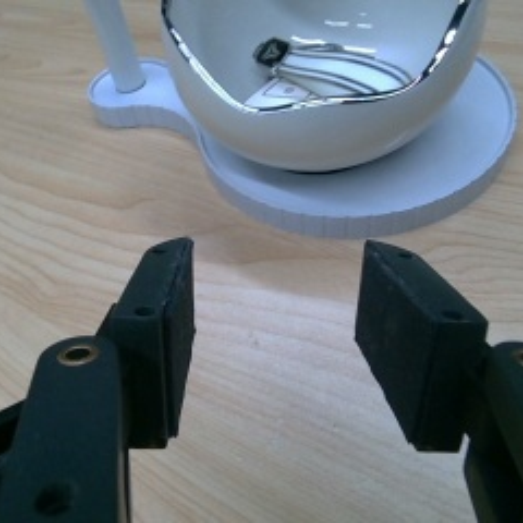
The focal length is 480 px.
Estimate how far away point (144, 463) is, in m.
0.176
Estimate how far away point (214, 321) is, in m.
0.208
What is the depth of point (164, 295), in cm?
8.2
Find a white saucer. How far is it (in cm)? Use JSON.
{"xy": [384, 197], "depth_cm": 21.6}
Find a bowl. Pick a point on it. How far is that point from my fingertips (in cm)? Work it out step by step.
Where the fingertips would meet: at (276, 288), depth ≈ 11.2 cm
Bowl: at (314, 81), depth ≈ 21.5 cm
Ahead = object depth − fingertip depth = 21.5 − 11.2 = 10.3 cm
Right of the fingertips ≈ 2.6 cm
Down from the fingertips ≈ -8.8 cm
Total distance = √(ahead² + right² + down²) = √(10.3² + 2.6² + (-8.8)²) = 13.8 cm
